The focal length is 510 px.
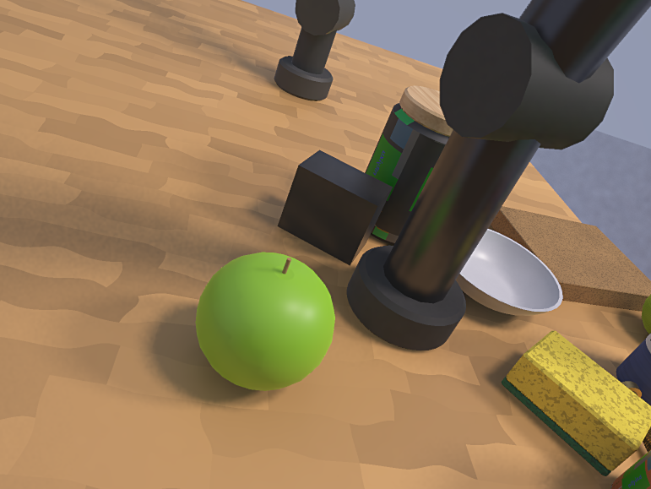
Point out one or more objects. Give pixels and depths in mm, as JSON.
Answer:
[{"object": "block", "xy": [333, 206], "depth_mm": 431}, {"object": "box", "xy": [578, 258], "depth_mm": 565}, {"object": "bowl", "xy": [509, 278], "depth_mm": 515}, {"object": "sponge", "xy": [580, 402], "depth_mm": 352}]

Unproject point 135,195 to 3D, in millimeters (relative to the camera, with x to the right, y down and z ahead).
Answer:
(-158, -41, 428)

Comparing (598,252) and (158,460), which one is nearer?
(158,460)

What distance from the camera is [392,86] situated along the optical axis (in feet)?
3.13

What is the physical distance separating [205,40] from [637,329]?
71.2cm

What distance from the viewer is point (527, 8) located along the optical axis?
11.26 inches

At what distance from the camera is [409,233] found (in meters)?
0.37

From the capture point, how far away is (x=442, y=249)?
0.35m

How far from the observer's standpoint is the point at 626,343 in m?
0.50

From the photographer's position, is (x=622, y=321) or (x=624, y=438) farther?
(x=622, y=321)

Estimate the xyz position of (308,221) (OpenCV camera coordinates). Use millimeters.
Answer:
(-15, -20, 446)

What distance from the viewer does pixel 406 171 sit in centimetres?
45.4

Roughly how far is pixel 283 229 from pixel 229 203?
5.5 cm

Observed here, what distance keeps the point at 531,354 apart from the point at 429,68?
3.090ft

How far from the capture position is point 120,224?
392mm

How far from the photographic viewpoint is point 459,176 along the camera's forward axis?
32.9 cm

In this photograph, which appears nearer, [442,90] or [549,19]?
[549,19]

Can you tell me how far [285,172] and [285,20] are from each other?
0.67 metres
